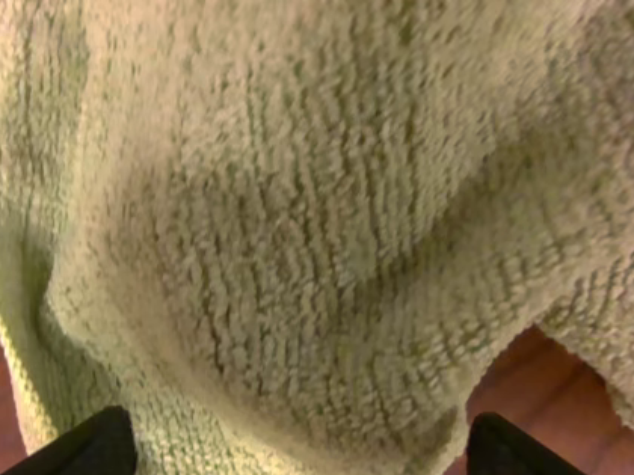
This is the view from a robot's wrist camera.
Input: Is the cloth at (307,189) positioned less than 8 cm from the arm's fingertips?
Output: yes
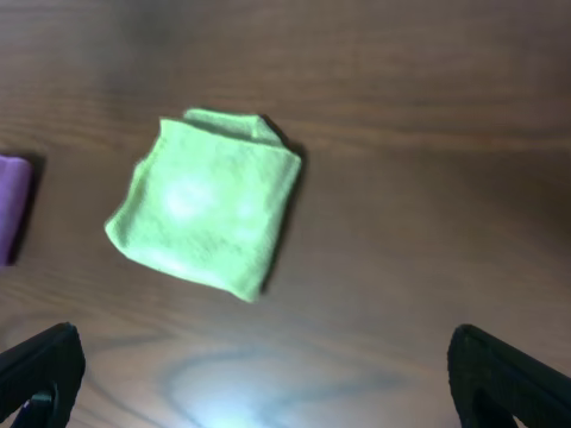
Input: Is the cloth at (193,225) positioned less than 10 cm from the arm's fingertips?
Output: no
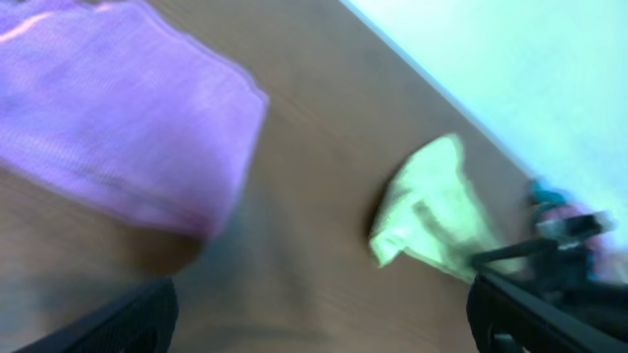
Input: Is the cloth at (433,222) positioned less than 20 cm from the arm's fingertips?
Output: no
